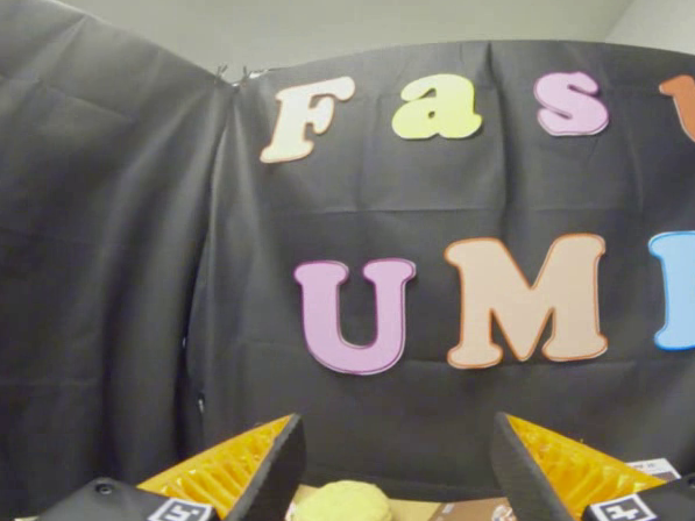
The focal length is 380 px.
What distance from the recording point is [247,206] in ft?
3.611

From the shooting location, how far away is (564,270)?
72.0 cm

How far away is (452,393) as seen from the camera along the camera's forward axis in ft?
2.541

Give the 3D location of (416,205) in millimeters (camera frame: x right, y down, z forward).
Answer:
(159, -151, 883)

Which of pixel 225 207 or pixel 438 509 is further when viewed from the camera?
pixel 225 207

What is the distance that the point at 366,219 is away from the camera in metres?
0.934

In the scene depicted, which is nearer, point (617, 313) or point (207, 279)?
point (617, 313)

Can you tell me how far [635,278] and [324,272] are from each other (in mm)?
734

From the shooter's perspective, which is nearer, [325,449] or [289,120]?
[325,449]

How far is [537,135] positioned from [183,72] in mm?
1144

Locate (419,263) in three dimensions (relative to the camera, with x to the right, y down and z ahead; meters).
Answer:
(0.163, 0.007, 0.855)

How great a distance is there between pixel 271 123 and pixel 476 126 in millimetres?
648

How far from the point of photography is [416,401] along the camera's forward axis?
80.2cm

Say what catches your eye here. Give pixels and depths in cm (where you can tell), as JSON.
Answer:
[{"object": "white card", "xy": [658, 466], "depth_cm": 40.1}, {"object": "black cloth wall", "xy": [38, 280]}]

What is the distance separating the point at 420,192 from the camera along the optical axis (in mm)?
883

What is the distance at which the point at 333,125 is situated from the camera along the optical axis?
1.039 metres

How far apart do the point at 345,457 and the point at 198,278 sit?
2.238 feet

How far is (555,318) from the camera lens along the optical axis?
71.2 cm
